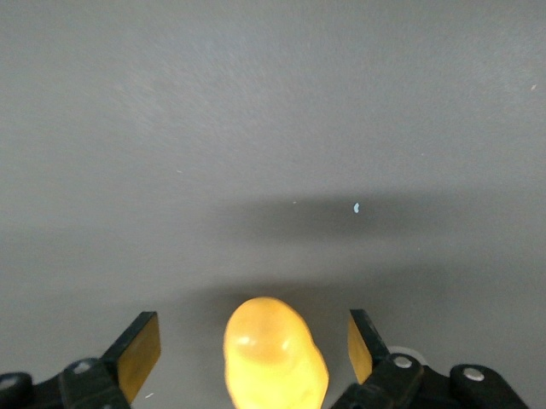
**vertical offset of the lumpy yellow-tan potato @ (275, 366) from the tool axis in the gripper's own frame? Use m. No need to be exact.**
0.04m down.

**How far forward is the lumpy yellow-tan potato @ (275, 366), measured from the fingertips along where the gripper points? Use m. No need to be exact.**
~0.04m.

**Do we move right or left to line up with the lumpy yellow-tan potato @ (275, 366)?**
Right.

